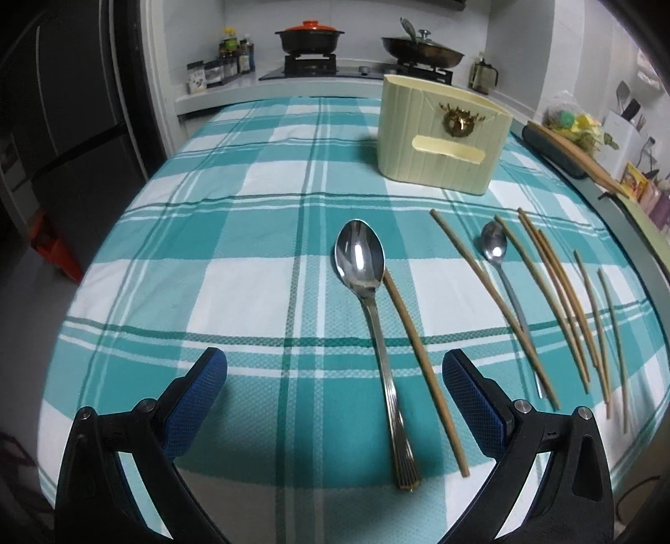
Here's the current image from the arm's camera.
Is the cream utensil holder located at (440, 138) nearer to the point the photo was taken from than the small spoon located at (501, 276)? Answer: No.
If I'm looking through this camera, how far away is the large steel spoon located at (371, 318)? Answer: ~18.0 centimeters.
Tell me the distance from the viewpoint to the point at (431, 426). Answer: ~13.1 centimeters.
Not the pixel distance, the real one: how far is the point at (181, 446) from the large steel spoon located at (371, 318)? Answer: ~14.4 centimeters.
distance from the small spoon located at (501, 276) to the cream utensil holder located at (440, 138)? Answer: ~16.7 centimeters.
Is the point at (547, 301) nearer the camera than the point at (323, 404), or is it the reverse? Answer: The point at (323, 404).
